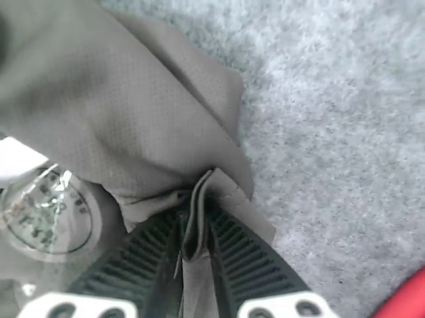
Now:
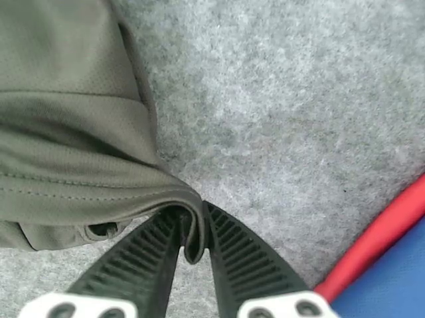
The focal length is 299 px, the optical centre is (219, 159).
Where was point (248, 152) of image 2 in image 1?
hidden
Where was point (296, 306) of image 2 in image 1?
on the gripper
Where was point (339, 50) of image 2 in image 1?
[317, 135]
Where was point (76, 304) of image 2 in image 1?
on the gripper
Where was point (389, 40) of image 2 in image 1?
[379, 119]
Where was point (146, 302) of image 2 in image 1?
on the gripper
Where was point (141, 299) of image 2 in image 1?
on the gripper
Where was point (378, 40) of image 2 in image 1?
[365, 119]
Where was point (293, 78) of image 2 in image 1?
[265, 168]
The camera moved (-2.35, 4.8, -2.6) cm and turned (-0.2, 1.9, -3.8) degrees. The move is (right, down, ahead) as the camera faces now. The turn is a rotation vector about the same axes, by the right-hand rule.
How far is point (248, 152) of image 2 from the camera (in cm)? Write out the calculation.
In image 1: hidden, so can't triangulate
Estimated depth ≈ 17.3 cm
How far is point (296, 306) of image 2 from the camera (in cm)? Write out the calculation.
In image 1: it moves with the camera, so can't triangulate
Estimated depth ≈ 7.4 cm
